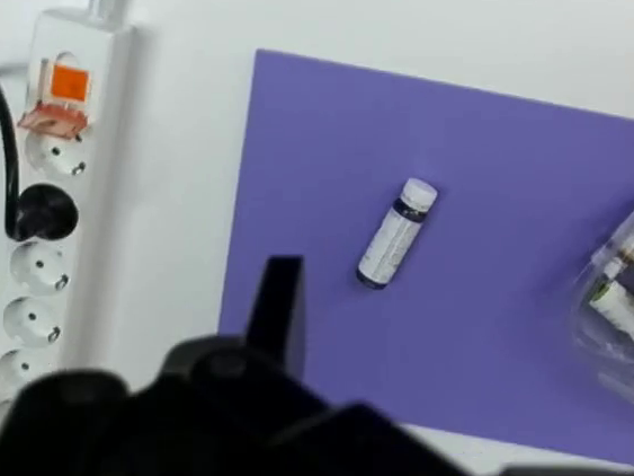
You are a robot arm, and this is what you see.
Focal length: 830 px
depth reading for the point at (77, 144)	53 cm.
nearer the camera, the point at (399, 99) or the point at (115, 327)	The point at (399, 99).
the point at (268, 131) depth (from camera)	55 cm.
straight-line distance the point at (258, 271) to the point at (268, 131)	10 cm.
camera depth of the point at (145, 343)	63 cm.
